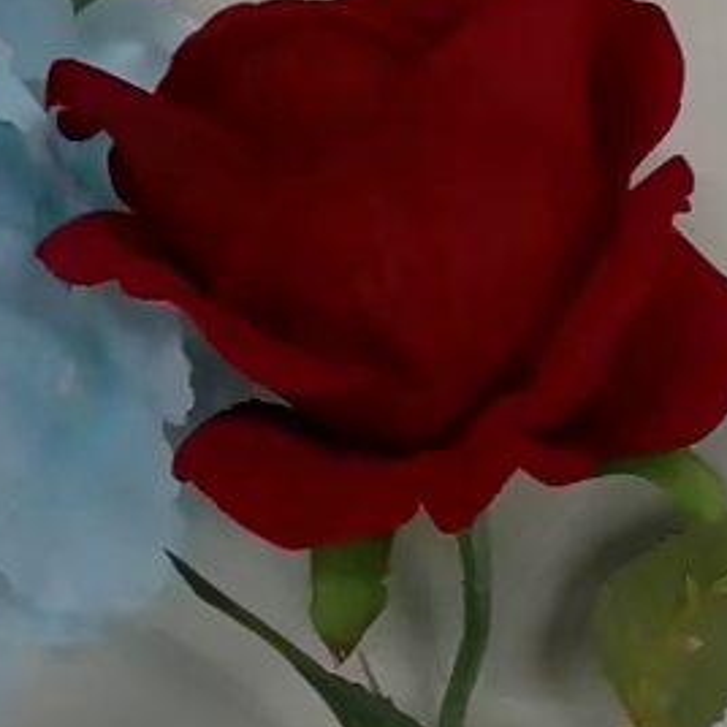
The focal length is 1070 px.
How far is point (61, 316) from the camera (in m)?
0.131
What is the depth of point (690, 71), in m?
0.185
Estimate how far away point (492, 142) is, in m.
0.119
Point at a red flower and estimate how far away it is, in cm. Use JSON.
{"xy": [438, 245], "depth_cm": 11.8}
